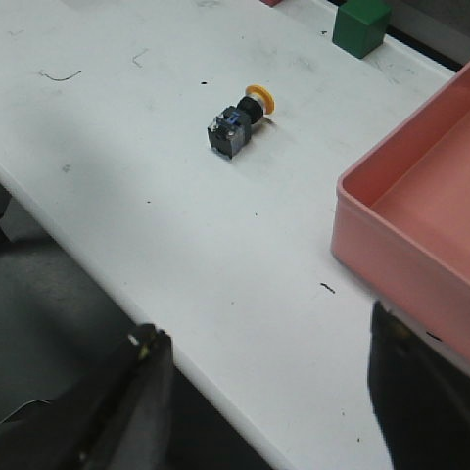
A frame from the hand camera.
On which side, left or right, of the fingers is the pink bin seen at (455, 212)? Return JSON.
Answer:
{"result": "right"}
In the direction the gripper is pointing, how far off is the pink bin? [m] Return JSON.
Answer:
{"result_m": 0.359}
